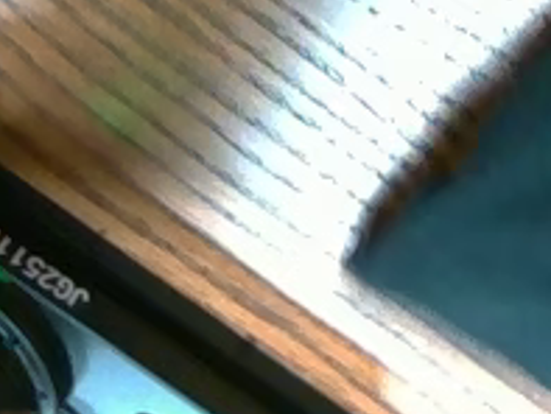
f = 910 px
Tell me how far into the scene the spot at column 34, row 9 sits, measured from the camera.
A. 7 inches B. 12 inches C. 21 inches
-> A. 7 inches
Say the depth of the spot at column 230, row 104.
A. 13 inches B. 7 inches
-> B. 7 inches
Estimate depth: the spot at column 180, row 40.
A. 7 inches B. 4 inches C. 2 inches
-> A. 7 inches
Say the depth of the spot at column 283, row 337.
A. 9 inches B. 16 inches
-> A. 9 inches
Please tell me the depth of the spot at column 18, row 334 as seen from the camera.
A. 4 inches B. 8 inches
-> B. 8 inches
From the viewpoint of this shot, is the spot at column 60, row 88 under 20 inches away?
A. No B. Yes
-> B. Yes
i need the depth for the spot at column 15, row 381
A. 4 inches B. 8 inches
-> B. 8 inches
